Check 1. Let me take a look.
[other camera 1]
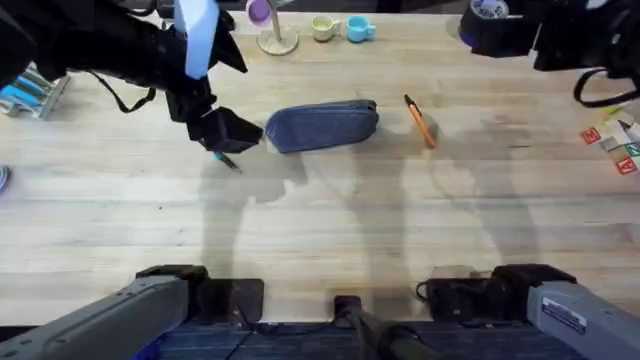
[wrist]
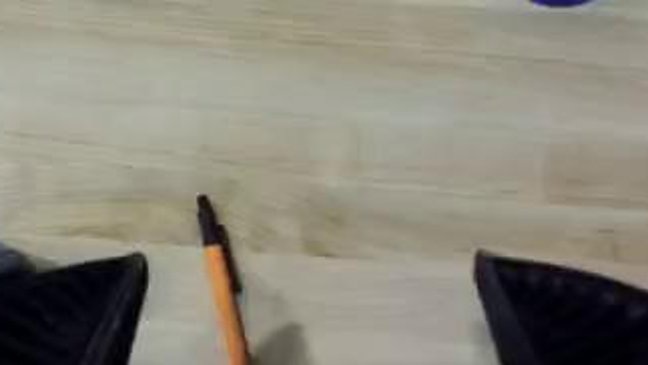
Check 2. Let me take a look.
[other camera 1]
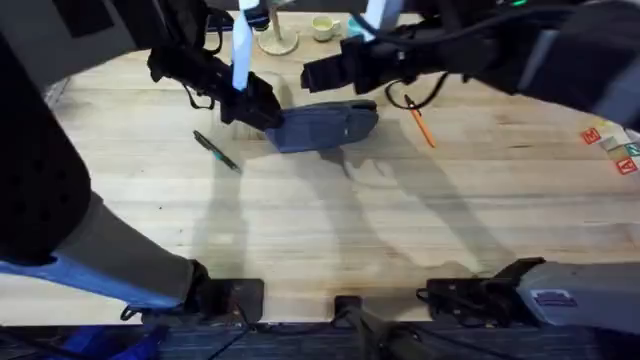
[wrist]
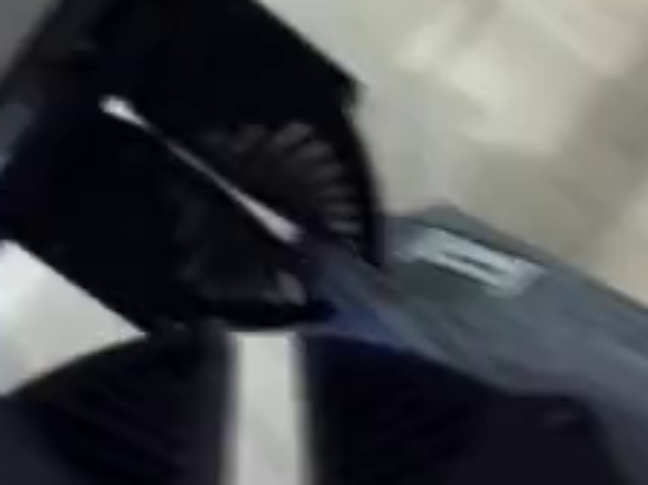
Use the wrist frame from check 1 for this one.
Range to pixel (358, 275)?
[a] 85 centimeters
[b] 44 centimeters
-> [b] 44 centimeters
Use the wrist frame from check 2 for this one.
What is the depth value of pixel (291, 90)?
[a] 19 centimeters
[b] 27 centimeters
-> [b] 27 centimeters
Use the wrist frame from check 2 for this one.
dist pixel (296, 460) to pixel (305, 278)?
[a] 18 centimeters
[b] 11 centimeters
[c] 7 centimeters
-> [b] 11 centimeters
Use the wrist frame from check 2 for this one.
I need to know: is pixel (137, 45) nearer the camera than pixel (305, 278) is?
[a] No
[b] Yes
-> [b] Yes
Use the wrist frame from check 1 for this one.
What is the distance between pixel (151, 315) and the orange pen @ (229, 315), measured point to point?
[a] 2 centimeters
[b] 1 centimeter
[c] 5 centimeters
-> [c] 5 centimeters
